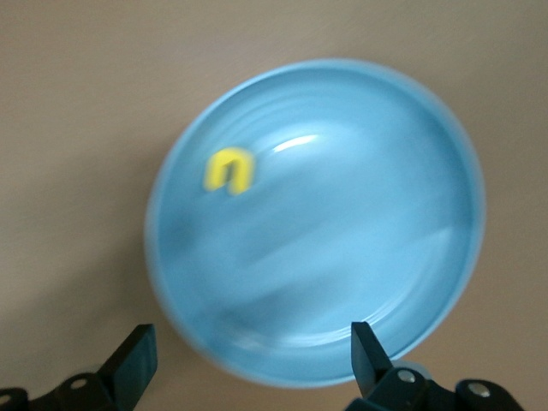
Range to point (398, 74)? (Unit: millimetres) Tell me briefly.

Point (398, 74) lies at roughly 205 mm from the camera.

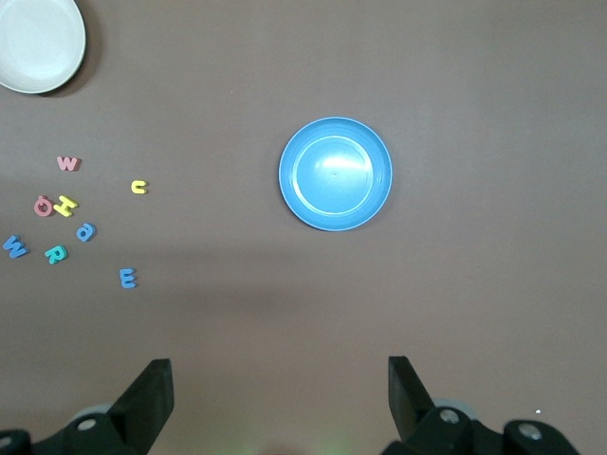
Range to point (46, 21)? (Unit: millimetres) Tell me briefly.

Point (46, 21) lies at roughly 638 mm from the camera.

